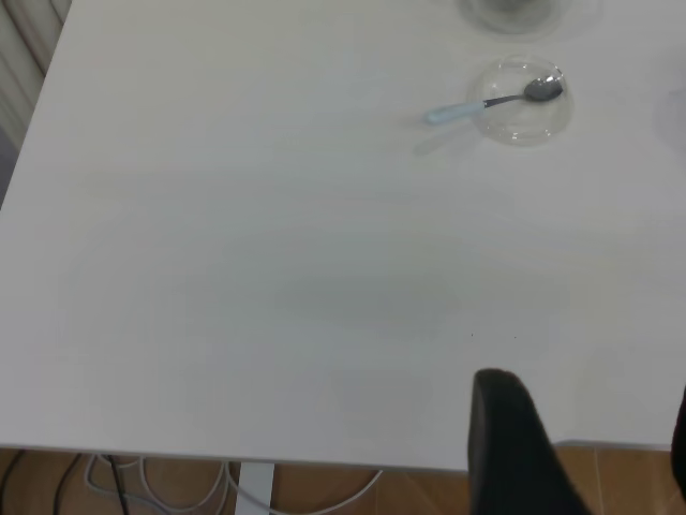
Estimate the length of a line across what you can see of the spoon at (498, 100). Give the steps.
Actual size ≈ 12.4 cm
Opposite edges: (425, 119), (561, 85)
Apparent size = √((561 − 425)² + (119 − 85)²) = 140 px
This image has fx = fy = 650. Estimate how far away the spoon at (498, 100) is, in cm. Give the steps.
Distance from the camera = focal length × actual size ÷ apparent size = 650 × 12.4 ÷ 140 = 57.6 cm
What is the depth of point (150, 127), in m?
0.568
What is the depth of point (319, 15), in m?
0.620
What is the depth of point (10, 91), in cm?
65.8
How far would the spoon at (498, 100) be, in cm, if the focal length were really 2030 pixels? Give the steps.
Distance from the camera = focal length × actual size ÷ apparent size = 2030 × 12.4 ÷ 140 = 179.8 cm
